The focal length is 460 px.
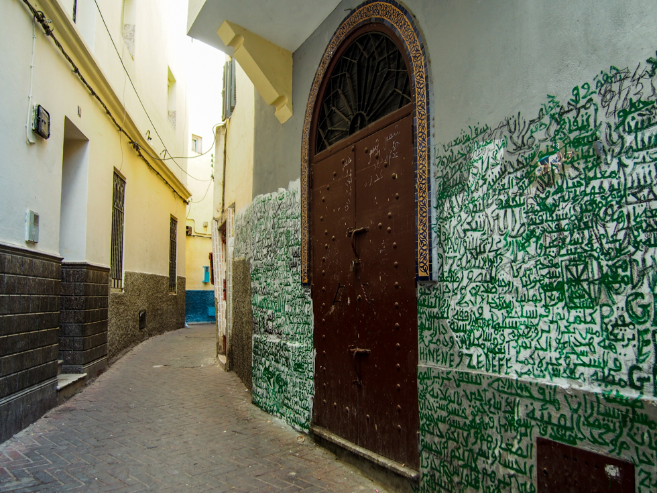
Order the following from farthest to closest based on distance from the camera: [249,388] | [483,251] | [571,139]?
[249,388], [483,251], [571,139]

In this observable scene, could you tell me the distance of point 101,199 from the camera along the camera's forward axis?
793 cm

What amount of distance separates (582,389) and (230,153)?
27.2ft

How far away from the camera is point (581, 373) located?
229 cm

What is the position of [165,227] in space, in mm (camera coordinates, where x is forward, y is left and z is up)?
(13445, 4775, 549)

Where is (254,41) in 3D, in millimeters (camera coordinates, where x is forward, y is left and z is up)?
(5320, 858, 2375)

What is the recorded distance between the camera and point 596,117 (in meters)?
2.31

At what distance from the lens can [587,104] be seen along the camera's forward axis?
2350 mm

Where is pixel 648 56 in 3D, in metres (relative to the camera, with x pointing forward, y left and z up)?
(2.12, -1.48, 0.88)

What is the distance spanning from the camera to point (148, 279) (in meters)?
11.4

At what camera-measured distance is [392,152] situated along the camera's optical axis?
3.73 m

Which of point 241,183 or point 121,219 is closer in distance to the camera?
point 241,183

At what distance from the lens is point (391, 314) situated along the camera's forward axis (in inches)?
143

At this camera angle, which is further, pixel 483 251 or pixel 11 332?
pixel 11 332

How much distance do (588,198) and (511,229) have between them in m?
0.46

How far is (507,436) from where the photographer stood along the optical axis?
2625mm

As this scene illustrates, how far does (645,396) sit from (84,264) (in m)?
7.22

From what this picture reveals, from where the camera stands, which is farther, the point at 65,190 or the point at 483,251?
the point at 65,190

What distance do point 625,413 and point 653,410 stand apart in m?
0.12

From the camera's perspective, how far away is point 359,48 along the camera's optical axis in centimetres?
432

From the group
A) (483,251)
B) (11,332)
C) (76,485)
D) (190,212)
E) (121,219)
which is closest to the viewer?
(483,251)

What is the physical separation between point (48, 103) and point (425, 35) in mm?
4855

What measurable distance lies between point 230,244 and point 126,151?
338cm
